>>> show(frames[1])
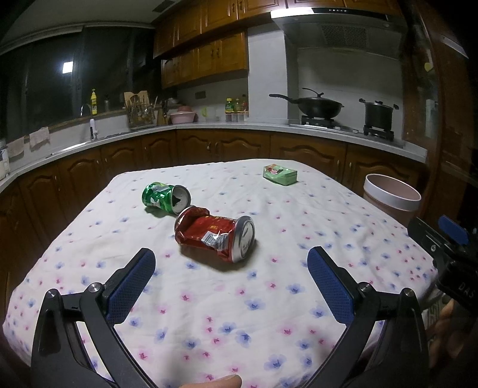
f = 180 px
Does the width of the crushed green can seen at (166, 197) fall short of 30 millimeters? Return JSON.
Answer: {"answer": false}
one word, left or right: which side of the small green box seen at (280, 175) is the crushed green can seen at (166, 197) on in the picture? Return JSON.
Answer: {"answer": "left"}
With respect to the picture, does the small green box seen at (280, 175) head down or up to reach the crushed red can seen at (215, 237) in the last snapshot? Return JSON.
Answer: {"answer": "down"}
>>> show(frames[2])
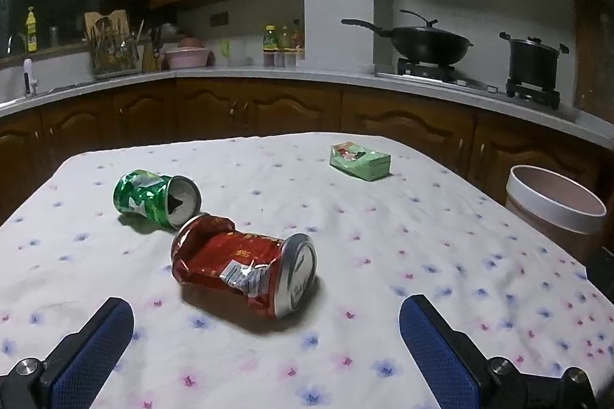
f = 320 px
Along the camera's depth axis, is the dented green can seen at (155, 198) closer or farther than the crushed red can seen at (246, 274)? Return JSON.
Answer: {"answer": "farther"}
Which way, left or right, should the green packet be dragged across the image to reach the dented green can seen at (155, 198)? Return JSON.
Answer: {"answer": "left"}
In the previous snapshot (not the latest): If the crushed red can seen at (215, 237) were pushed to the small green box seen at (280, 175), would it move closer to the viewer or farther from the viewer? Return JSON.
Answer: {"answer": "farther"}
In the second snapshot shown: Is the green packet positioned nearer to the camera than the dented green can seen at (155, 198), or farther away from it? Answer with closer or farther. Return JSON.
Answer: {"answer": "farther"}
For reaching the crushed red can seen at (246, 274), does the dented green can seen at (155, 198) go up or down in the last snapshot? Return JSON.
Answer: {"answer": "down"}
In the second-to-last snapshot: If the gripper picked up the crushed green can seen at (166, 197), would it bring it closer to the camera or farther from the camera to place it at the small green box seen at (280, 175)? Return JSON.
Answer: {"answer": "farther"}
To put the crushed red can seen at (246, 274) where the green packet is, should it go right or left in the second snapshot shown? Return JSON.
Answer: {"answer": "right"}
